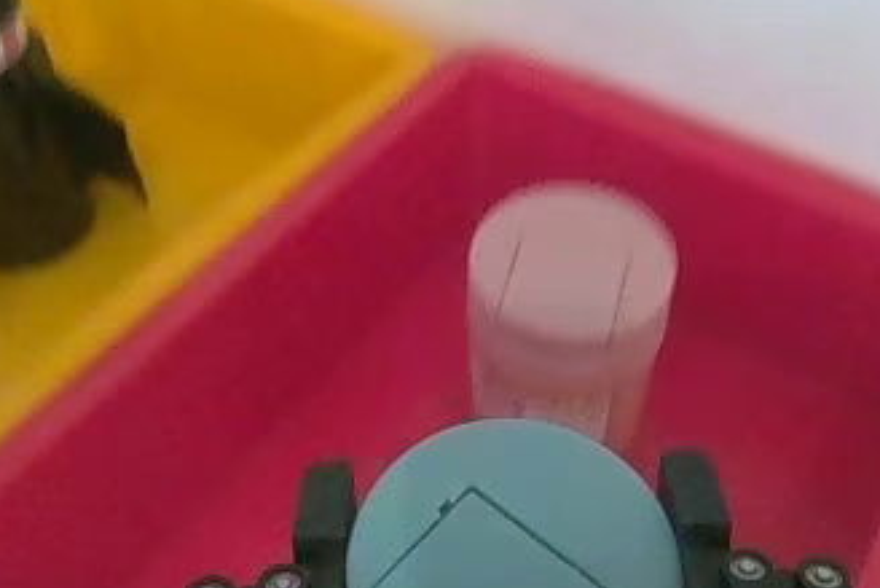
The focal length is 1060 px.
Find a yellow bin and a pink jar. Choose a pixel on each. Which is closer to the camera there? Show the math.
Yellow bin: at (242, 73), depth ≈ 38.2 cm
Pink jar: at (572, 264), depth ≈ 25.1 cm
Compare the depths: 25.1 < 38.2
Closer: pink jar
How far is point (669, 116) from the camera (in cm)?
31.3
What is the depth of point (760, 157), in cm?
30.1
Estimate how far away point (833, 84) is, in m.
0.286
